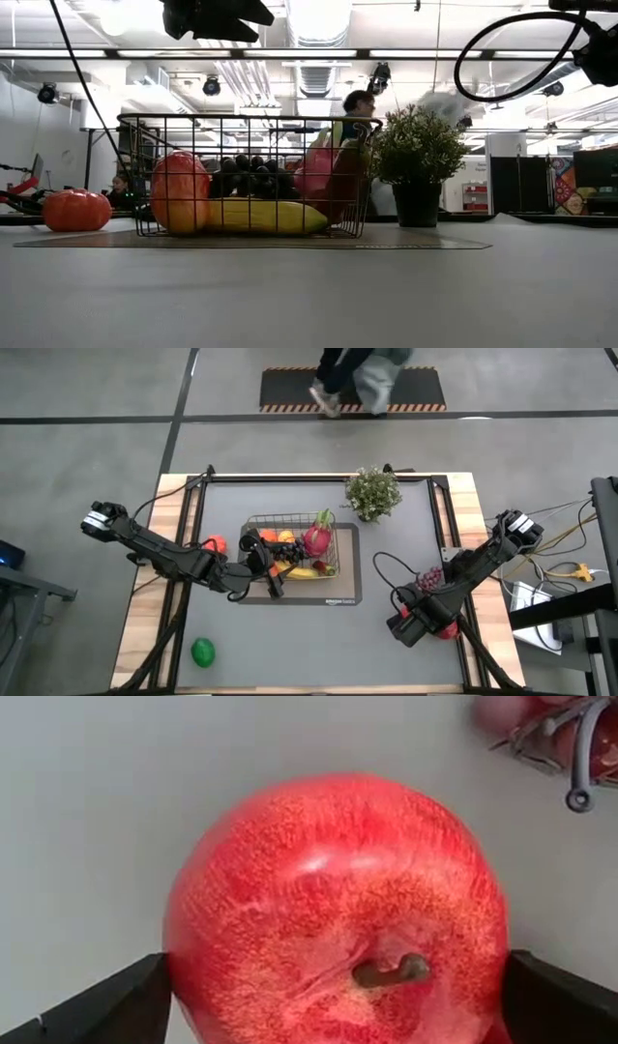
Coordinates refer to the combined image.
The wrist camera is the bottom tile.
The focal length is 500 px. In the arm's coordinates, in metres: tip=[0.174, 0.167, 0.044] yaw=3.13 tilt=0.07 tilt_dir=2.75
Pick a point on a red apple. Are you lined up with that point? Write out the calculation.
Red apple: pixel (335, 936)
Going straight down, the gripper lands at: (346, 981)
Error right in the image ≈ -0.005 m
Error up in the image ≈ 0.018 m
Image right, in the arm's axes = (cos(yaw), sin(yaw)) = (cos(3.13), sin(3.13)) = (-1.000, 0.012)
Image up, in the arm's axes = (-sin(yaw), cos(yaw)) = (-0.012, -1.000)
Move = error right × image right + error up × image up = -0.005 × (-1.000, 0.012) + 0.018 × (-0.012, -1.000) = (0.005, -0.018) m
Goal = tip + move = (0.174, 0.167) + (0.005, -0.018) = (0.179, 0.149) m
Distance to move = √(0.005² + (-0.018)²) = 0.019 m
Lined up (within 0.02 m)? 0.019 < 0.02, so yes
